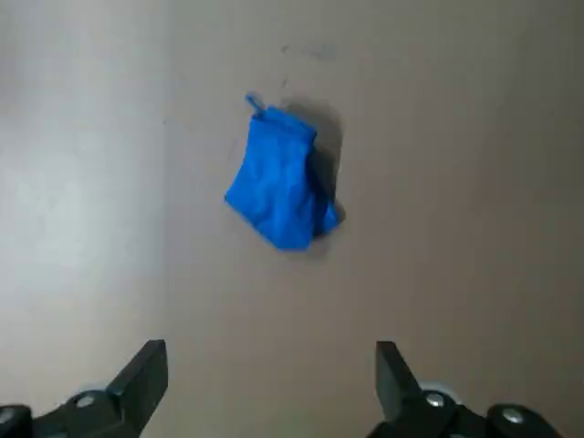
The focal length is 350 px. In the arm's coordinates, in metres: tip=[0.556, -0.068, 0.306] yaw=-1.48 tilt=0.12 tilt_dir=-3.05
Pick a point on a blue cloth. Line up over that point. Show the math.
Blue cloth: pixel (276, 192)
Going straight down, the gripper lands at: (286, 215)
Offset right in the image ≈ -0.010 m
Offset up in the image ≈ 0.028 m
Image right, in the arm's axes = (cos(yaw), sin(yaw)) = (cos(-1.48), sin(-1.48)) = (0.091, -0.996)
Image up, in the arm's axes = (-sin(yaw), cos(yaw)) = (0.996, 0.091)
Move = offset right × image right + offset up × image up = -0.010 × (0.091, -0.996) + 0.028 × (0.996, 0.091) = (0.027, 0.013) m
Goal = tip + move = (0.556, -0.068) + (0.027, 0.013) = (0.583, -0.055) m
Distance to move = √(0.027² + 0.013²) = 0.030 m
Lined up already (within 0.02 m)? 0.030 ≥ 0.02, so no
